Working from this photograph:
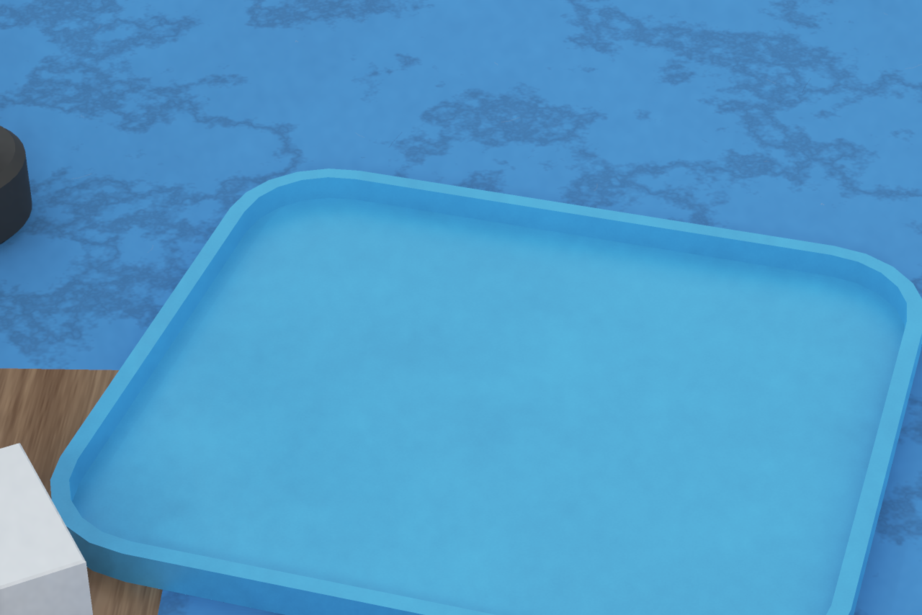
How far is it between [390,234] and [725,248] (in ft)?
0.487

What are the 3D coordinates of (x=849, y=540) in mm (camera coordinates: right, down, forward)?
(144, 86, 914)

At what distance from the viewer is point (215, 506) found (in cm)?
95.0

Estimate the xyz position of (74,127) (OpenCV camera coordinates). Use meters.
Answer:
(-0.185, -0.086, 1.182)

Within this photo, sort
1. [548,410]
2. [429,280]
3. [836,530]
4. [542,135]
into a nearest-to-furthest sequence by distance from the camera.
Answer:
[836,530] → [548,410] → [429,280] → [542,135]

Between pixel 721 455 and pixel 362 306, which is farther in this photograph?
pixel 362 306

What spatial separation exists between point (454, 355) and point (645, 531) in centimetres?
13.3

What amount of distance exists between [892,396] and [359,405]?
21.4 cm

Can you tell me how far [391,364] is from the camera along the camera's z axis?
1.023 metres

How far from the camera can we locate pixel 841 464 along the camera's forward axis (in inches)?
38.07

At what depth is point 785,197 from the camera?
112.7cm

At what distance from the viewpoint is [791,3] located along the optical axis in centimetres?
127.4

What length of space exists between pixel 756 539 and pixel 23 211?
376 millimetres

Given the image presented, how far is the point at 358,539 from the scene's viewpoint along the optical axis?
93.4 cm

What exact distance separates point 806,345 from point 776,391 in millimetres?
35

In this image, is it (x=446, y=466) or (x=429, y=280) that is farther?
(x=429, y=280)

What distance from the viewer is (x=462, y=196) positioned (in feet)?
3.624

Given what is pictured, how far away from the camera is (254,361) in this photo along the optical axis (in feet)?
3.363

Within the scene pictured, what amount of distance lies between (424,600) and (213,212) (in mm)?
281

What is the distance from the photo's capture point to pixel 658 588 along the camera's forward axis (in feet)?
2.985

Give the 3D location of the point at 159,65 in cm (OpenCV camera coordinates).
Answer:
(-15.0, -12.0, 122.9)

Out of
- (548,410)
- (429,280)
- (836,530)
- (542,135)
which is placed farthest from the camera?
(542,135)
